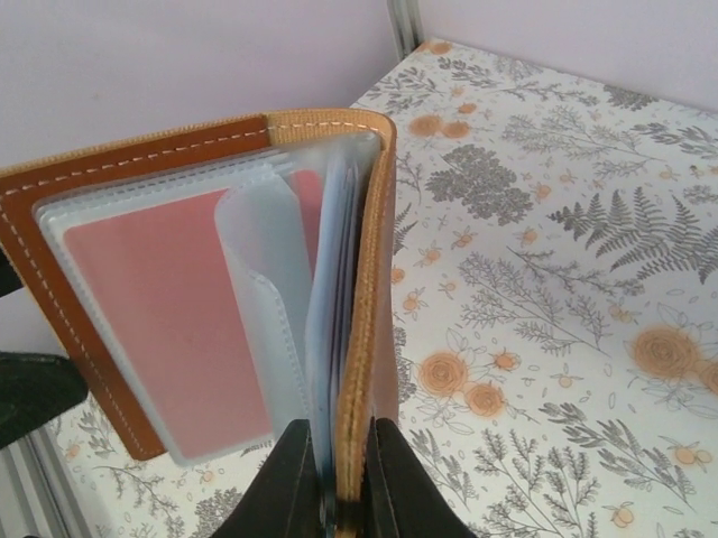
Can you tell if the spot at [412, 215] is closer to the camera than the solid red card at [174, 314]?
nope
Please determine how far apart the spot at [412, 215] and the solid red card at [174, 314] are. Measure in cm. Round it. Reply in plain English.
Measured point to point, the spot at [412, 215] and the solid red card at [174, 314] are 44 centimeters apart.
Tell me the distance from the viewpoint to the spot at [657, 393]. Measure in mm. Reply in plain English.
Seen from the camera, the spot at [657, 393] lies at a depth of 370 millimeters.
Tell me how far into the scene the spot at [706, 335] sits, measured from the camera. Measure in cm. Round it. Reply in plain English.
The camera is separated from the spot at [706, 335] by 38 centimeters.
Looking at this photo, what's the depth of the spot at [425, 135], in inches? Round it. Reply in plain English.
The z-distance from the camera to the spot at [425, 135] is 23 inches.
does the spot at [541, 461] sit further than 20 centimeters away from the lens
yep
